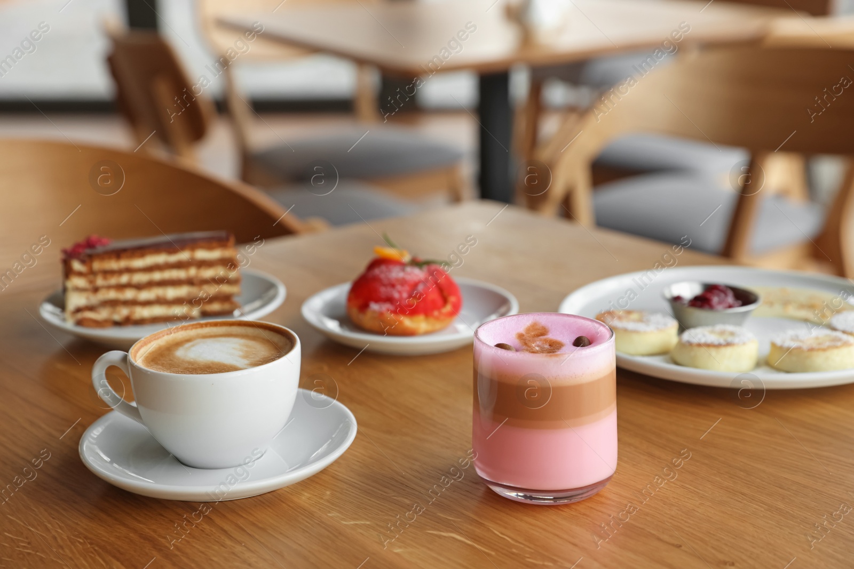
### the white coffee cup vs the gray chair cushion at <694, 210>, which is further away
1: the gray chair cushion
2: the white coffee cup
1: the gray chair cushion

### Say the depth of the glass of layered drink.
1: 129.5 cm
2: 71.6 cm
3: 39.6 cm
2: 71.6 cm

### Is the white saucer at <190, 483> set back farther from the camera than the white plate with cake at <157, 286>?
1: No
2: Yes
1: No

